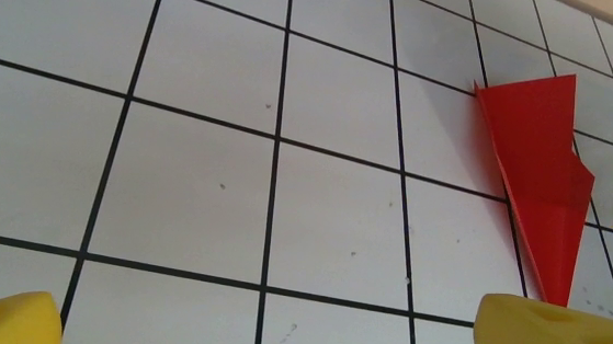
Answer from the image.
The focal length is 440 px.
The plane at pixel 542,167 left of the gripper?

no

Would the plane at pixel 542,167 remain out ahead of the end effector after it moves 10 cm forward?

yes

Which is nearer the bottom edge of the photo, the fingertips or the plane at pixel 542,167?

the fingertips

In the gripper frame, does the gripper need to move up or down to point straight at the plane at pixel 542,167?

down

